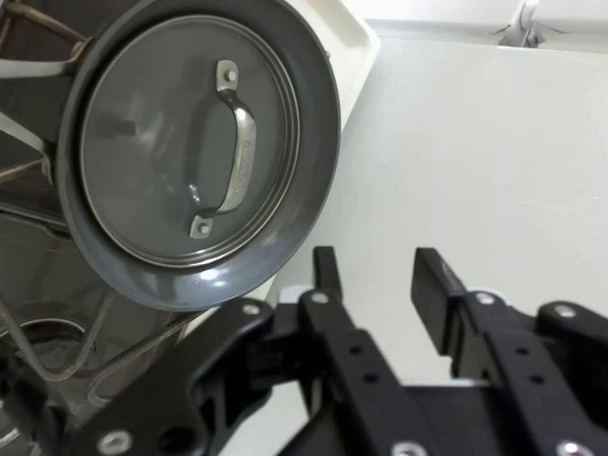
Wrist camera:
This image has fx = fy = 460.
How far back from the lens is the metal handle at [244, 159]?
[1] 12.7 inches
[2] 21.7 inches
[1] 12.7 inches
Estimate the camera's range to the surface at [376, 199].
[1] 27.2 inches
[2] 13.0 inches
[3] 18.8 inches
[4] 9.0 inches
[3] 18.8 inches
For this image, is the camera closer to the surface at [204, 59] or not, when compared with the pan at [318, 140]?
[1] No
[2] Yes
[2] Yes
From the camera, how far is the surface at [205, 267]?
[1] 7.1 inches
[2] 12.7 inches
[2] 12.7 inches
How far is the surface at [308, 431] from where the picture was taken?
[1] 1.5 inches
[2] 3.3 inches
[2] 3.3 inches
